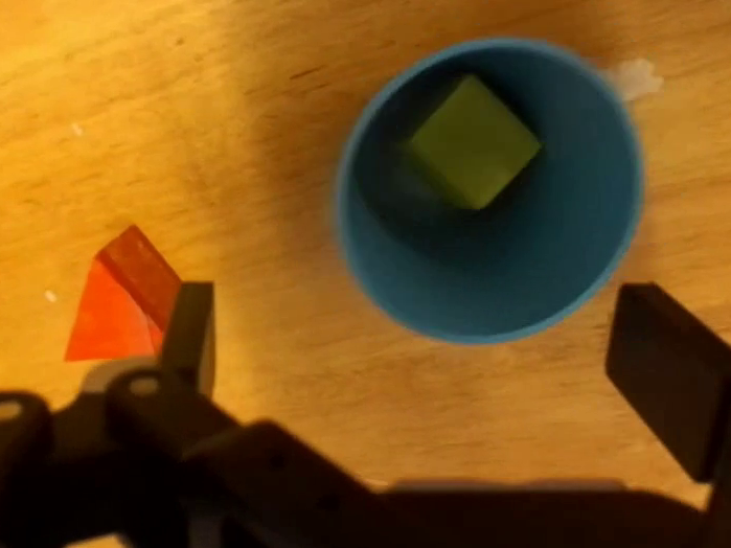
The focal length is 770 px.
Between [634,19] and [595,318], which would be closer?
[634,19]

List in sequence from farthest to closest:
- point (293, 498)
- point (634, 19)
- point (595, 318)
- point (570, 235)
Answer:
point (595, 318)
point (634, 19)
point (570, 235)
point (293, 498)

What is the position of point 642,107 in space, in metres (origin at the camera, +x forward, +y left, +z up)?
(0.273, -0.094, 0.057)

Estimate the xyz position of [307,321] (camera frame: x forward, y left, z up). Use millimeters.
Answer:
(312, 24, -19)

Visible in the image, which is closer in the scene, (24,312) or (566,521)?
(566,521)

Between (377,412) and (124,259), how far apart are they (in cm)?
12.0

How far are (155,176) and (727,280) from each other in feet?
0.709

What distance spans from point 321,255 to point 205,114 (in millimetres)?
71

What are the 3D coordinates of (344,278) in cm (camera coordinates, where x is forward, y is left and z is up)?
(30.4, 0.9, -0.2)

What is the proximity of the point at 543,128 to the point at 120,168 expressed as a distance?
16.3 centimetres

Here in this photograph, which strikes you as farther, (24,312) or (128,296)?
(24,312)

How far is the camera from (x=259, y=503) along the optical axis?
0.084 m

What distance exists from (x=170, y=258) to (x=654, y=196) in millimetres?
184

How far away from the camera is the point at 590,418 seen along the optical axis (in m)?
0.312

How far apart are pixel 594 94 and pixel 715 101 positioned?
10.9cm

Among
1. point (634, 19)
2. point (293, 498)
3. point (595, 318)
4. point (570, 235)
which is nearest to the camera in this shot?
point (293, 498)

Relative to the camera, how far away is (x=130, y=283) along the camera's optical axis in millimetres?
278

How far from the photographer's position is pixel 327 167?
0.291 meters

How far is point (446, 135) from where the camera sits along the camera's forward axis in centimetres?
24.3

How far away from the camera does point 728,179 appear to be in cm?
27.9

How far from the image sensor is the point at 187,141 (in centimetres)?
29.3

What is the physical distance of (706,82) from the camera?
26.9cm

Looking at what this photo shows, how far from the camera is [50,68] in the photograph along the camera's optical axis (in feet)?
0.949
